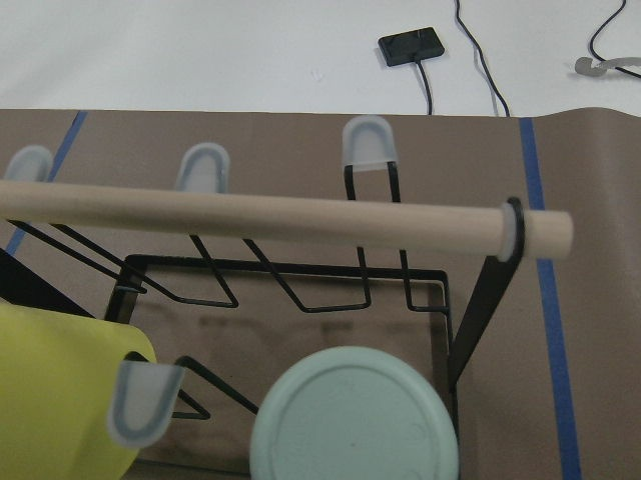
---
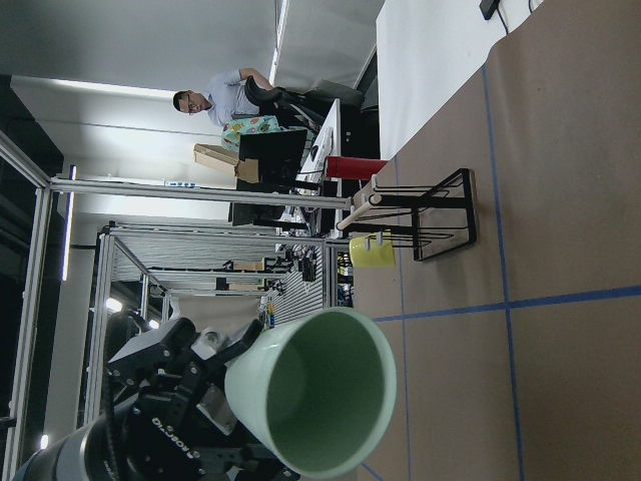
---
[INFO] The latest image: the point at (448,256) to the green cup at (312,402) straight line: 642 mm
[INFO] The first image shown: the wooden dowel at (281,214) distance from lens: 141 mm
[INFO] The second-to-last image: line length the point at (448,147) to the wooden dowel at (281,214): 272 mm
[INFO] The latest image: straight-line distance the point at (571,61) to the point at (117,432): 625 mm
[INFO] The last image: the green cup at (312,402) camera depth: 280 mm
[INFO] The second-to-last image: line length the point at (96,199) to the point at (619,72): 606 mm
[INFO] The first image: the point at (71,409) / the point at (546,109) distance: 539 mm
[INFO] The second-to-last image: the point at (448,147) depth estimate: 378 mm
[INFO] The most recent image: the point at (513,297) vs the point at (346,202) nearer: The point at (513,297)
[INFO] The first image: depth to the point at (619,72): 542 mm
